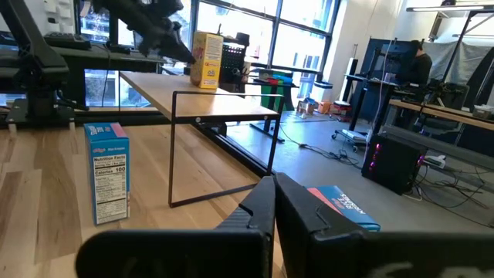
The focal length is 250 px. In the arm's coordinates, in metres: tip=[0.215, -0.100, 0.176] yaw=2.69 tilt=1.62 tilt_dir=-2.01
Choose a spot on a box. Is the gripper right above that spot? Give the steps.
Box: pixel (106, 139)
Going straight down, the gripper lands: below the picture
Gap right in the picture ~ -0.178 m
Gap up in the picture ~ 0.188 m
Picture right, in the arm's axes = (cos(yaw), sin(yaw)) = (cos(2.69), sin(2.69)) = (-0.900, 0.436)
Picture up, in the arm's axes = (-sin(yaw), cos(yaw)) = (-0.436, -0.900)
Move = gap right * picture right + gap up * picture up = -0.178 * (-0.900, 0.436) + 0.188 * (-0.436, -0.900) = (0.078, -0.247) m
Target = tip + move = (0.215, -0.100) + (0.078, -0.247) = (0.293, -0.347) m
Length of the move = sqrt(0.078**2 + (-0.247)**2) = 0.259 m
Lined up (within 0.02 m)? 0.259 >= 0.02, so no
